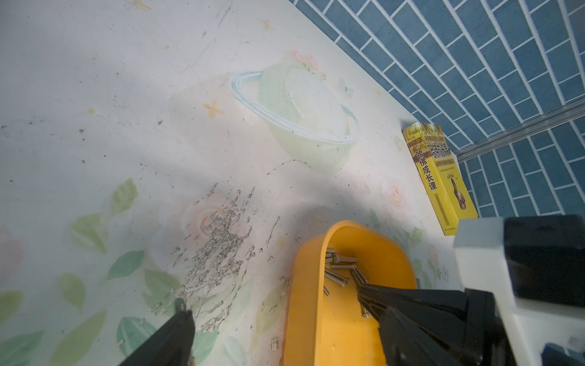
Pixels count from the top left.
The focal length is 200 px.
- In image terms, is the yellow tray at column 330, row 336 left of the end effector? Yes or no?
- No
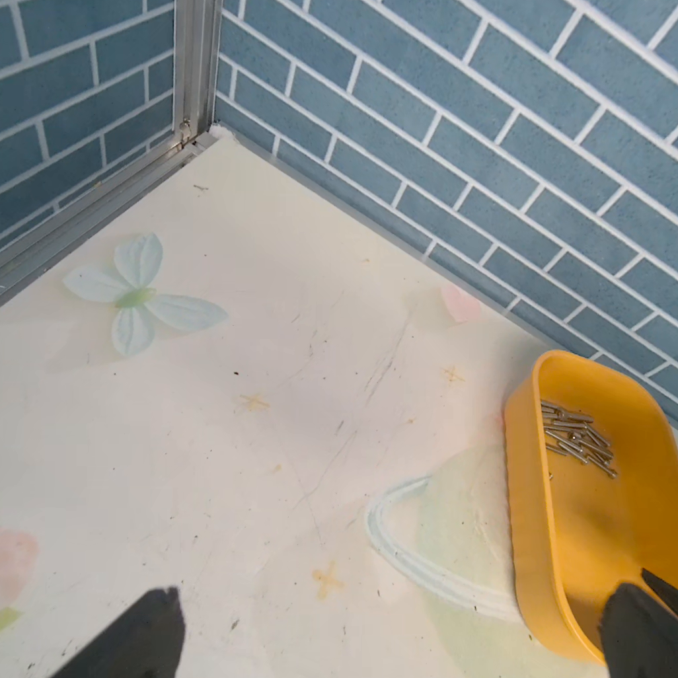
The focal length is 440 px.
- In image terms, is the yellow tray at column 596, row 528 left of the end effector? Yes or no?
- No
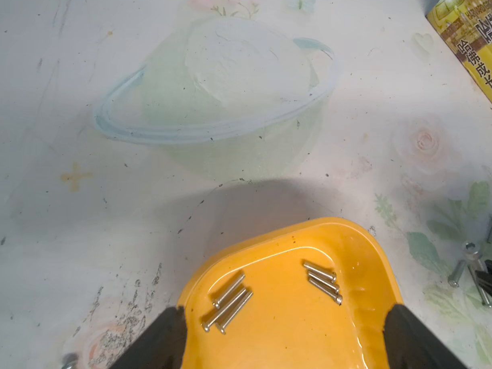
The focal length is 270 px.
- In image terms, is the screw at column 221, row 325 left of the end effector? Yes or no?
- Yes
